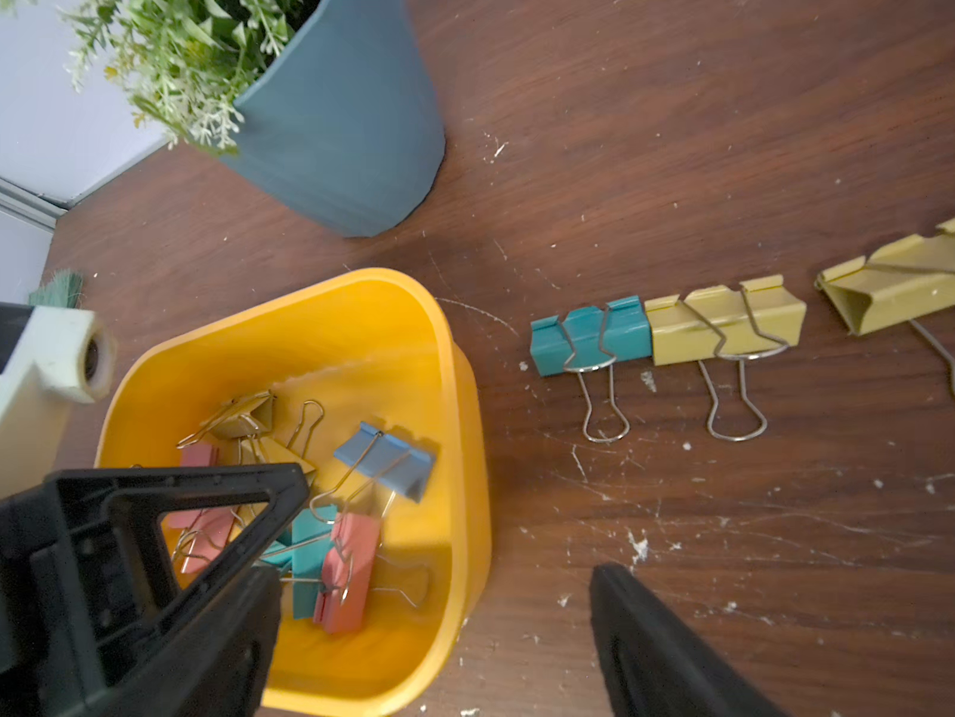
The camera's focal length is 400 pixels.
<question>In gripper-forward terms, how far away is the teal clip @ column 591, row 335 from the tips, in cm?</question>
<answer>around 11.0 cm</answer>
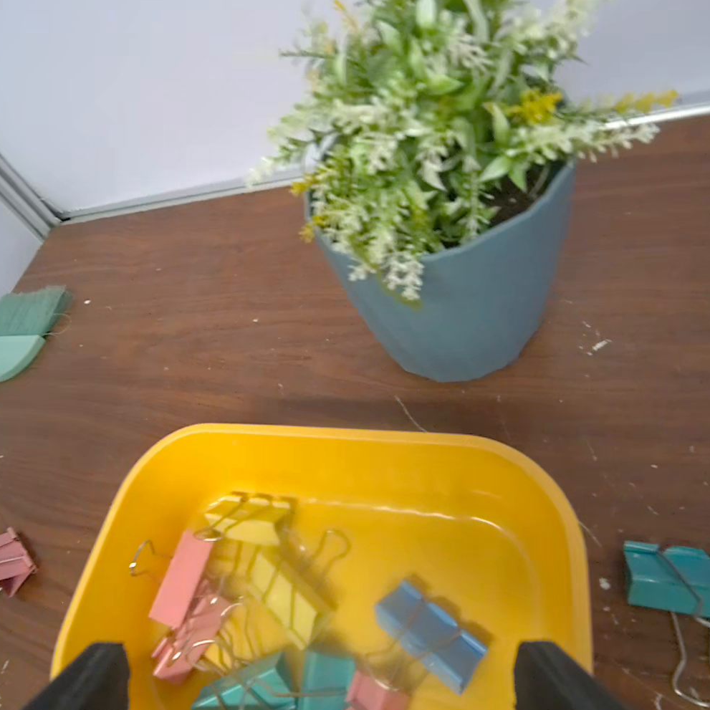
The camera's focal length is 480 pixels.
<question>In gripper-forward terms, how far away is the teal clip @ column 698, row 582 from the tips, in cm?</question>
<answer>around 9.5 cm</answer>
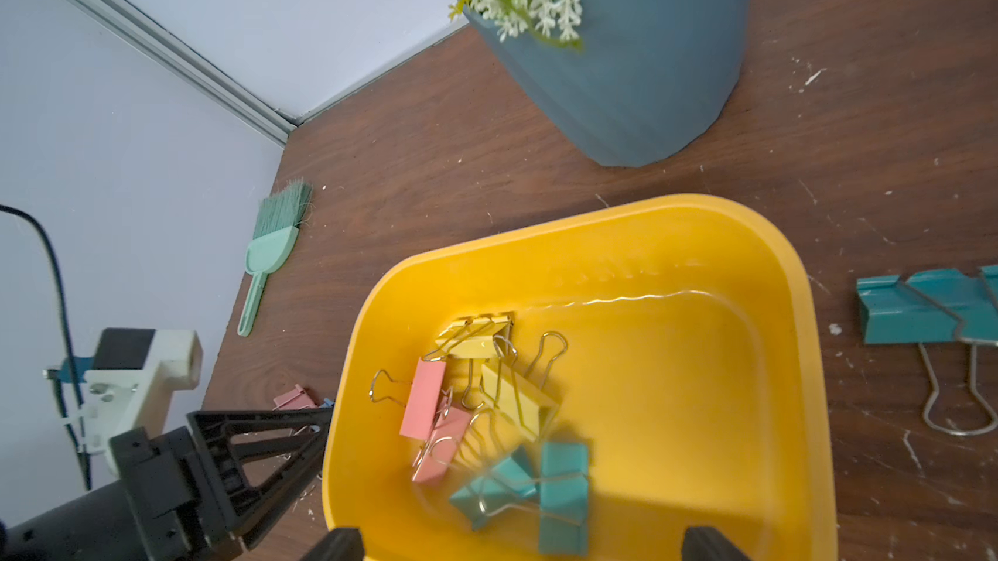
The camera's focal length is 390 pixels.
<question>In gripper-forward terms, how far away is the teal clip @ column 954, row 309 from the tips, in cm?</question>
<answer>around 7.4 cm</answer>
